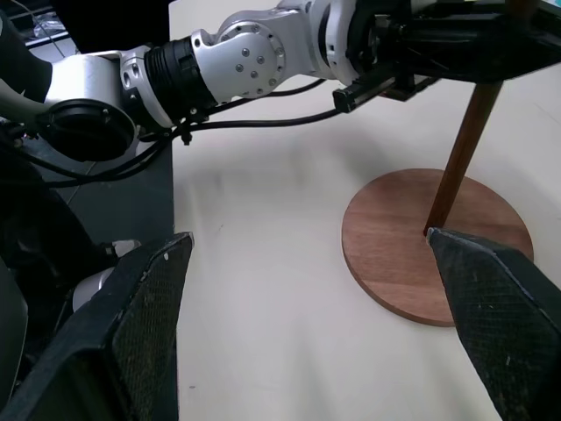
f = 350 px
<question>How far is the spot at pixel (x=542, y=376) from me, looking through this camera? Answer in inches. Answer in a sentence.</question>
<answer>The spot at pixel (x=542, y=376) appears at a camera distance of 2.4 inches.</answer>
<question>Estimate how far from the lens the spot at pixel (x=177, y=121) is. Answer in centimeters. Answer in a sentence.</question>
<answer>The distance between the lens and the spot at pixel (x=177, y=121) is 29.0 centimeters.</answer>
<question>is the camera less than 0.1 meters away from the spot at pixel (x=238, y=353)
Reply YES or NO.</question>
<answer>NO</answer>
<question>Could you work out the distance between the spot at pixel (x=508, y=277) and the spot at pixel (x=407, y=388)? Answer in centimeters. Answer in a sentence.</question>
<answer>Measured in 3D, the distance from the spot at pixel (x=508, y=277) to the spot at pixel (x=407, y=388) is 18.4 centimeters.</answer>
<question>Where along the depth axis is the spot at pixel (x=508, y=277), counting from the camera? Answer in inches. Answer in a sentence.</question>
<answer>Looking through the camera, the spot at pixel (x=508, y=277) is about 2.7 inches away.</answer>
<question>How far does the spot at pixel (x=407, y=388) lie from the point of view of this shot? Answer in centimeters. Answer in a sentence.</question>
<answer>In this image, the depth of the spot at pixel (x=407, y=388) is roughly 21.9 centimeters.</answer>
